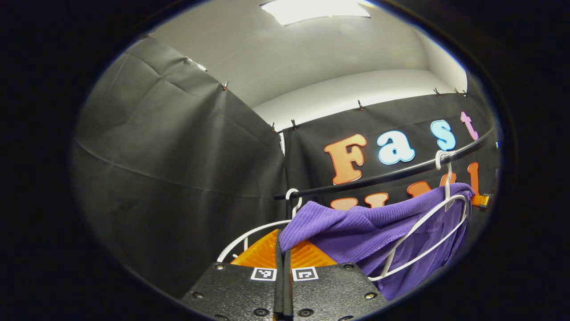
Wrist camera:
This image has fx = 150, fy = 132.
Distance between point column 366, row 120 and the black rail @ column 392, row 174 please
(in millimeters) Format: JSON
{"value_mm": 784}

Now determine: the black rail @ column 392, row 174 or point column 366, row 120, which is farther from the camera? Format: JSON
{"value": "point column 366, row 120"}

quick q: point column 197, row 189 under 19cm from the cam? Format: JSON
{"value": false}

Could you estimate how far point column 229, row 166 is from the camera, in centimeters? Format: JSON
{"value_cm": 55.6}

